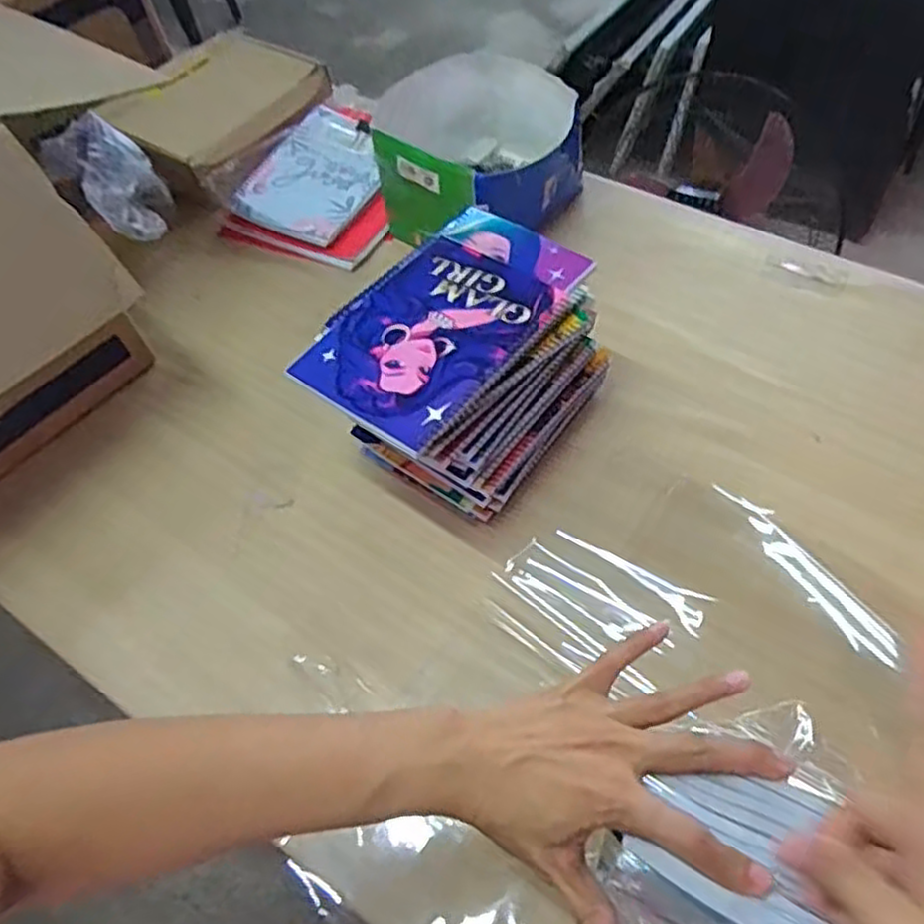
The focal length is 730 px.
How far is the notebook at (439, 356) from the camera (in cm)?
59.5
